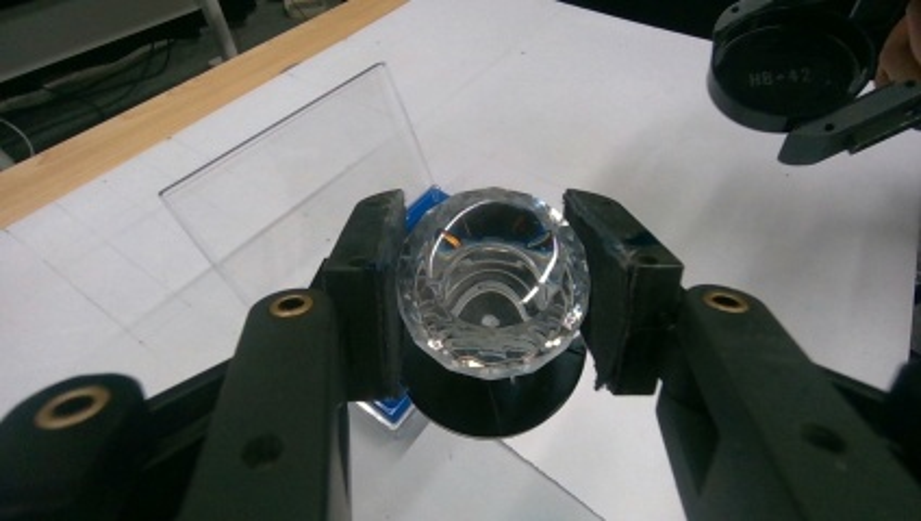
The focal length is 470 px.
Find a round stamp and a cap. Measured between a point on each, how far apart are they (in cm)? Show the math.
Round stamp: at (494, 285), depth: about 9.7 cm
Cap: at (791, 59), depth: about 17.8 cm
Offset across the image: about 14.5 cm
Depth offset = 17.8 - 9.7 = 8.1 cm
Straight-line distance = sqrt(offset across the image^2 + depth offset^2) = sqrt(14.5^2 + 8.1^2) = 16.6 cm
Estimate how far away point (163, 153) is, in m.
0.358
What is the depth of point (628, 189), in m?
0.332
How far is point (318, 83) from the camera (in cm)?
41.9
